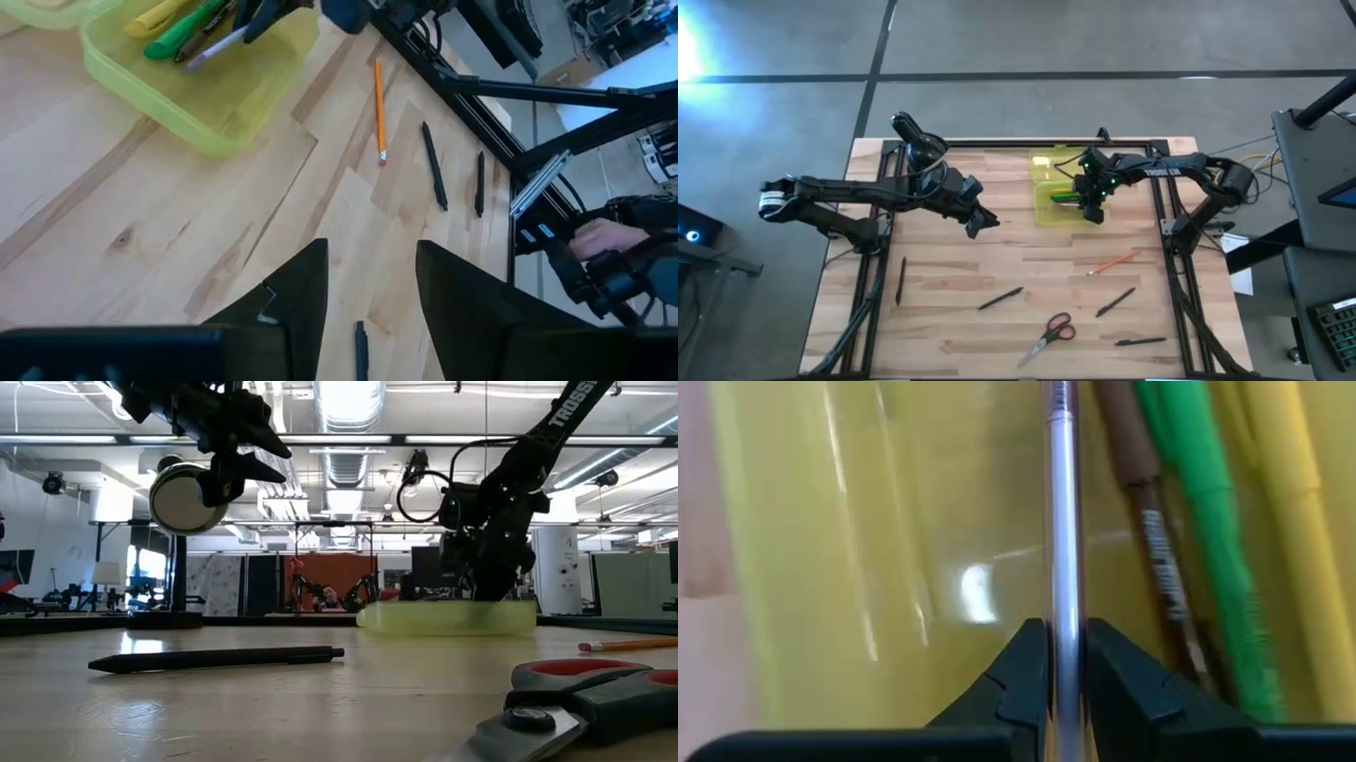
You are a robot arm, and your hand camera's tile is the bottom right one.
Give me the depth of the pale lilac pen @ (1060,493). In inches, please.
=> 4.2 in
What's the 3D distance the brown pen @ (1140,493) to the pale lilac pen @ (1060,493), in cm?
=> 2.2 cm
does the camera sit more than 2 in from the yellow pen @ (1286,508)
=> yes
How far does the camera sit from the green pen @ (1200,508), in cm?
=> 10.6 cm
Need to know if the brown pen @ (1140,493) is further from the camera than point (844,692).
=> no
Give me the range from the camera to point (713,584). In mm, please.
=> 147 mm
